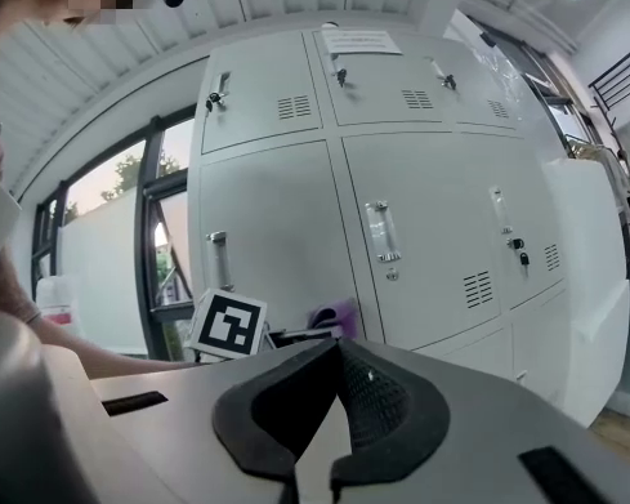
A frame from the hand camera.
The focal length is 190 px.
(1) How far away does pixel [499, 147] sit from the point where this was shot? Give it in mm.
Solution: Pixel [499, 147] sits about 319 millimeters away.
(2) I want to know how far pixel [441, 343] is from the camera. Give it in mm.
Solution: 290 millimeters from the camera.
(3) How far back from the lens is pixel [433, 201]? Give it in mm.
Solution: About 317 millimeters.
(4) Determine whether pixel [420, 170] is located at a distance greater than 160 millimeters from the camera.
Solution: Yep
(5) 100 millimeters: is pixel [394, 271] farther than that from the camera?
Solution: Yep
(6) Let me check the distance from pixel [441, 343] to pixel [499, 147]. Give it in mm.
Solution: 483 millimeters or so.
